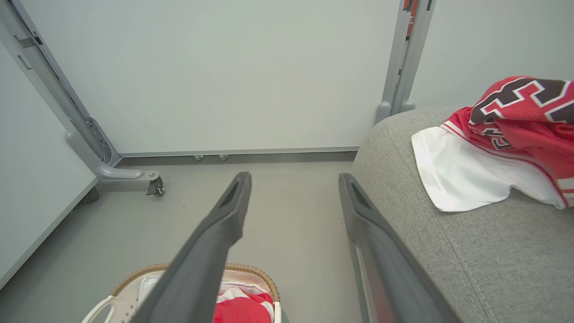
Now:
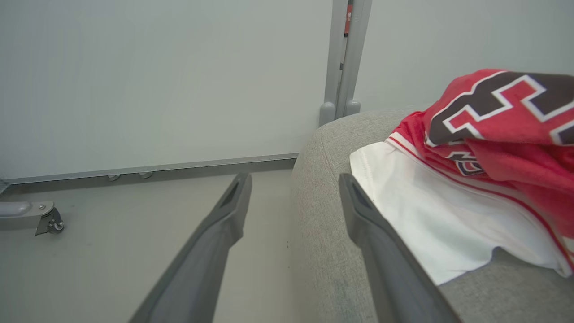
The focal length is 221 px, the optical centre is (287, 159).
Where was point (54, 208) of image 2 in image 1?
[159, 176]
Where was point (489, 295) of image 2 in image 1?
[505, 212]
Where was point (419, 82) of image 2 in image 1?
[473, 86]
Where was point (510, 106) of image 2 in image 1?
[522, 98]
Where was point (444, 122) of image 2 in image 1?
[481, 109]
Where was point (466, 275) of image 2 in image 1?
[491, 205]
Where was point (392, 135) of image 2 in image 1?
[445, 123]
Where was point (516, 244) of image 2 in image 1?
[527, 186]
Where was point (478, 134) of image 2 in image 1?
[501, 115]
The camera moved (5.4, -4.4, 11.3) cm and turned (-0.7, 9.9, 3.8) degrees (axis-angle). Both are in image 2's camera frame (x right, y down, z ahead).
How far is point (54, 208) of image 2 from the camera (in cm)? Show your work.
In image 1: (159, 176)
Lens distortion: too large to triangulate
Depth ≈ 52.8 cm
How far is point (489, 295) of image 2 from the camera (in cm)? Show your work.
In image 1: (505, 212)
Lens distortion: too large to triangulate
Depth ≈ 12.1 cm
